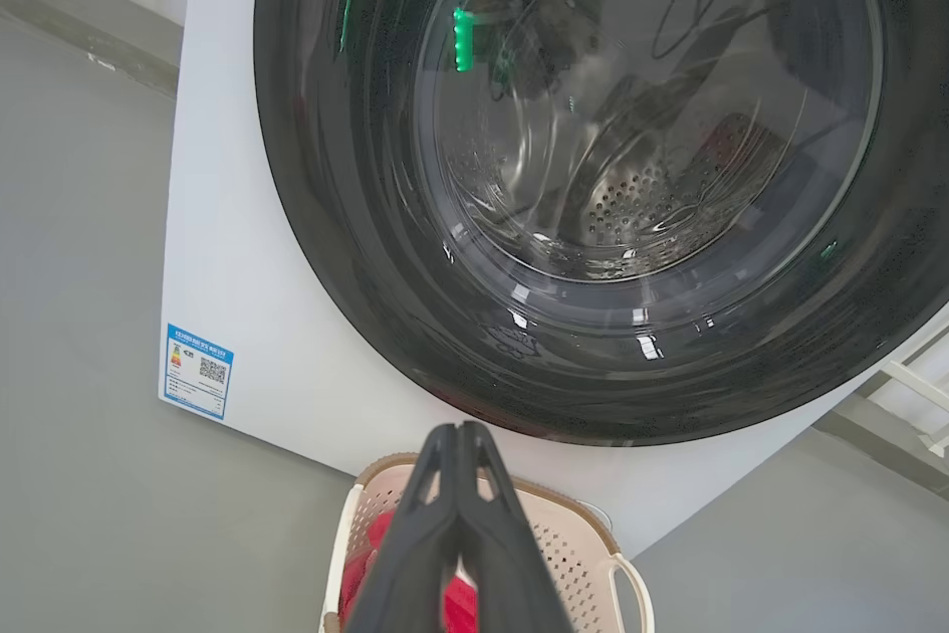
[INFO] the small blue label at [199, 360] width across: 6.8 centimetres.
